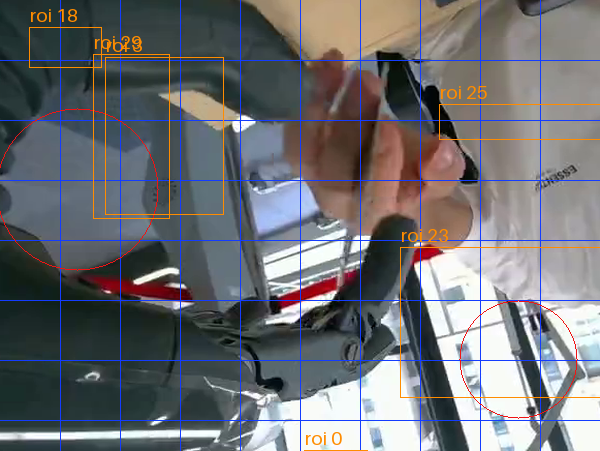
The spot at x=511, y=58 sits 63 cm from the camera.
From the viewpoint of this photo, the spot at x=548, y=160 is 63 cm away.
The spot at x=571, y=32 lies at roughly 61 cm from the camera.
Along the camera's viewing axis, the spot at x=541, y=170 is 63 cm out.
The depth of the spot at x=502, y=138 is 65 cm.
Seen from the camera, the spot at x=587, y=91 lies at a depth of 60 cm.
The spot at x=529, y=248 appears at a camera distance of 64 cm.
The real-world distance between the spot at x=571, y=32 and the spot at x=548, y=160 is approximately 18 cm.
